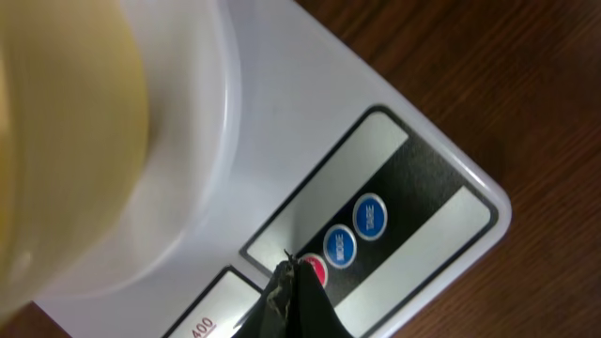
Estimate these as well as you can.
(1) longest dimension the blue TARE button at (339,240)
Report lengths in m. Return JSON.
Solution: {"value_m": 0.016}
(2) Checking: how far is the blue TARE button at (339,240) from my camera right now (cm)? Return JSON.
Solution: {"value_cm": 10.2}
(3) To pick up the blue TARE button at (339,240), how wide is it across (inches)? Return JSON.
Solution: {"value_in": 0.4}
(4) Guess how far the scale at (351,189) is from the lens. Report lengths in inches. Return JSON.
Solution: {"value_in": 3.9}
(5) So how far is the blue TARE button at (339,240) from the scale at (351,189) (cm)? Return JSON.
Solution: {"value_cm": 1.8}
